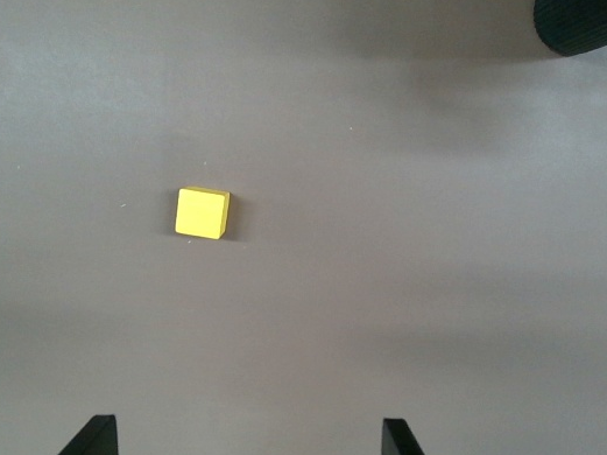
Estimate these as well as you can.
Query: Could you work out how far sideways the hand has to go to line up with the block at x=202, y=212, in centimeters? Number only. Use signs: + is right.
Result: -8
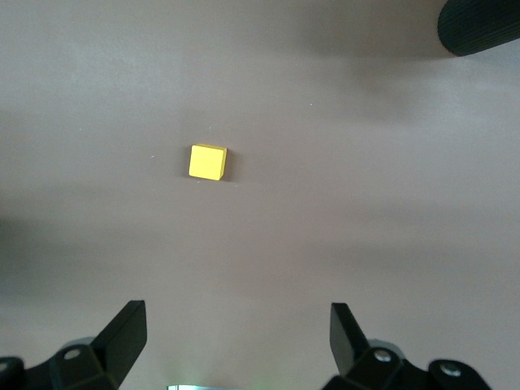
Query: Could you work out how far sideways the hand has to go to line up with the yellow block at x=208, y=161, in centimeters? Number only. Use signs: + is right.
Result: -7
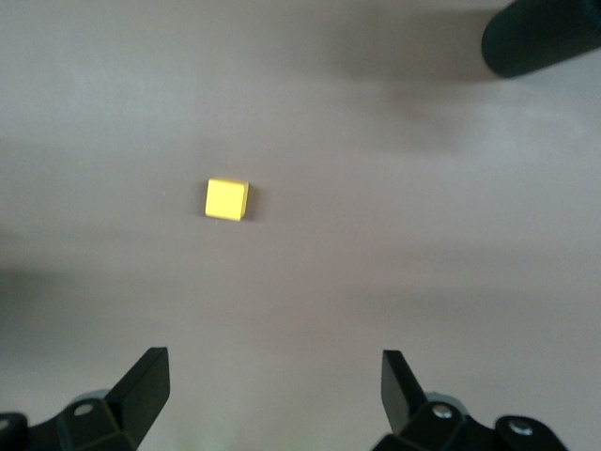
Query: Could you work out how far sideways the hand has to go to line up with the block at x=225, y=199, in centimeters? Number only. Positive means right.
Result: -9
